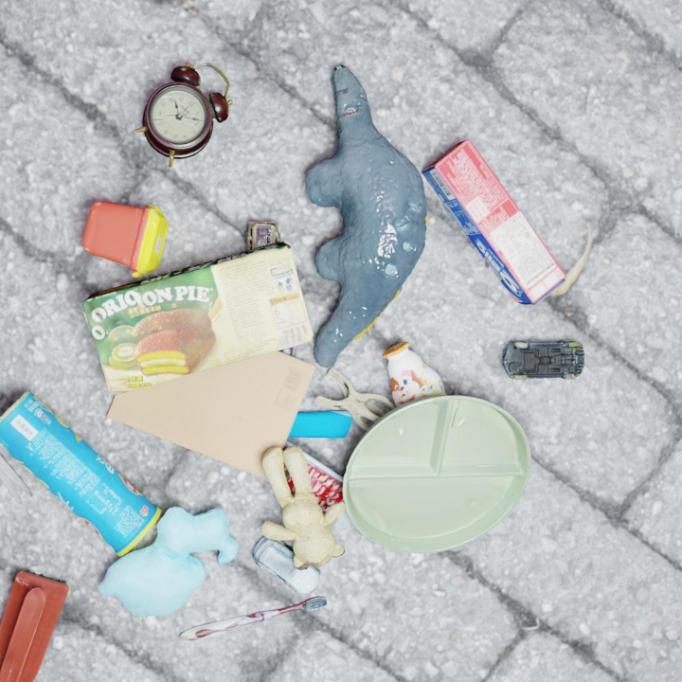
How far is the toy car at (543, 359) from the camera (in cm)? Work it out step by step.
Endpoints: (502, 359), (584, 359)
Actual size ≈ 10.2 cm
Apparent size = 584 − 502 = 82 px
Focal length ≈ 870 px
Distance from the camera = focal length × actual size ÷ apparent size = 870 × 10.2 ÷ 82 = 108.2 cm
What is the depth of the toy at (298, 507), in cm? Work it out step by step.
Endpoints: (298, 446), (298, 569)
Actual size ≈ 14.5 cm
Apparent size = 569 − 446 = 123 px
Distance from the camera = focal length × actual size ÷ apparent size = 870 × 14.5 ÷ 123 = 102.6 cm
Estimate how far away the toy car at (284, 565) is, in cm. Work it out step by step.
Endpoints: (256, 543), (316, 587)
Actual size ≈ 9.1 cm
Apparent size = √((316 − 256)² + (587 − 543)²) = 74 px
Distance from the camera = focal length × actual size ÷ apparent size = 870 × 9.1 ÷ 74 = 107.0 cm
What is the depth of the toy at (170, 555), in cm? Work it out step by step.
Endpoints: (125, 609), (225, 511)
Actual size ≈ 16.6 cm
Apparent size = √((225 − 125)² + (609 − 511)²) = 140 px
Distance from the camera = focal length × actual size ÷ apparent size = 870 × 16.6 ÷ 140 = 103.2 cm
